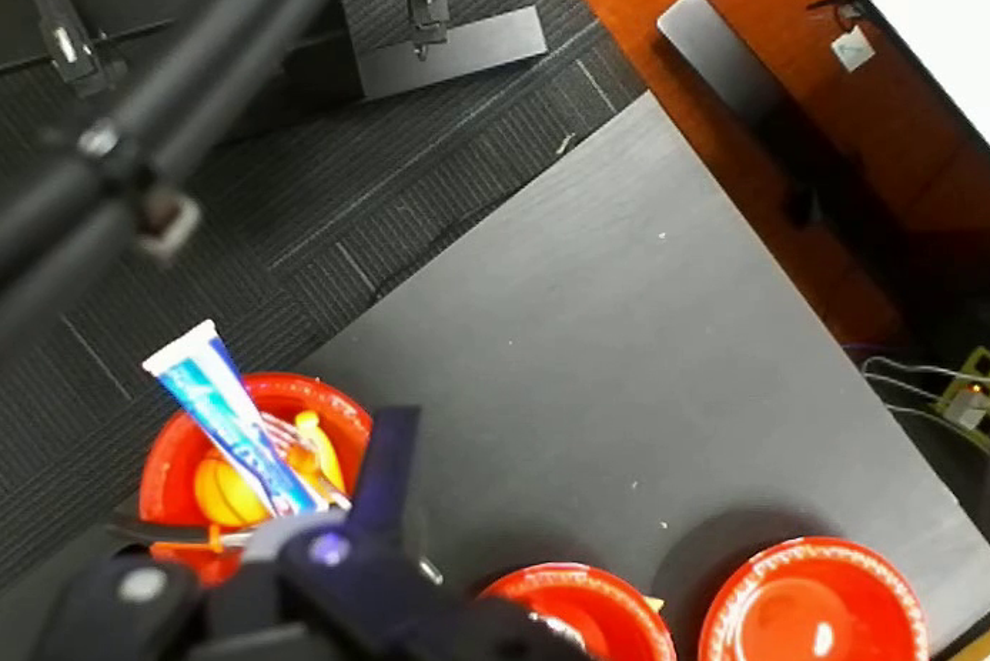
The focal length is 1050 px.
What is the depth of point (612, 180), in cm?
79.6
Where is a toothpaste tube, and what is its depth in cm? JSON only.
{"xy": [196, 371], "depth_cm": 68.6}
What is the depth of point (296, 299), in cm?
149.7
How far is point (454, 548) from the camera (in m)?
0.797
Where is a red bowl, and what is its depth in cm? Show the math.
Position in the image: (818, 611)
Edge pixels: (712, 605), (919, 605)
Apparent size = 919 - 712 = 207 px
Actual size ≈ 16.0 cm
Depth = focal length * actual size / apparent size = 1050 * 16.0 / 207 = 81.2 cm
